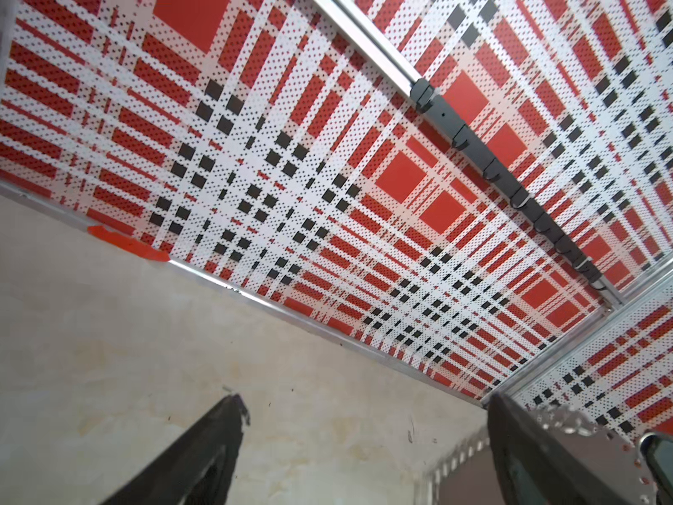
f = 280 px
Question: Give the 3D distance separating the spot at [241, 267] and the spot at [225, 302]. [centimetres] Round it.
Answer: My estimate is 9 centimetres.

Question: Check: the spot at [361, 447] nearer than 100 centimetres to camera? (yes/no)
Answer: Yes.

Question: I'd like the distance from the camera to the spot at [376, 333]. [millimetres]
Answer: The camera is 725 millimetres from the spot at [376, 333].

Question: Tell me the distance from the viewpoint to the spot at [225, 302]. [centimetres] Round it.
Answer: It's roughly 53 centimetres from the lens.

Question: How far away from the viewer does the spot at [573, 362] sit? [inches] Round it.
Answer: Maybe 28 inches.

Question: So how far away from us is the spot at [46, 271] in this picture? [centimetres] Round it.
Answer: About 40 centimetres from the camera.

